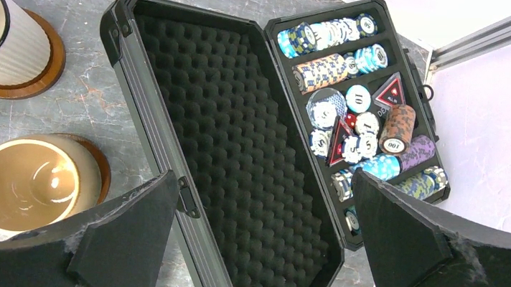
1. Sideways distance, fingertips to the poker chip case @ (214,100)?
53 mm left
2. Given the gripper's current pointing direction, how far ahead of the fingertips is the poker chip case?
157 mm
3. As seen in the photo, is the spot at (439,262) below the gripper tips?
yes
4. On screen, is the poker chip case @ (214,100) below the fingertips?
no
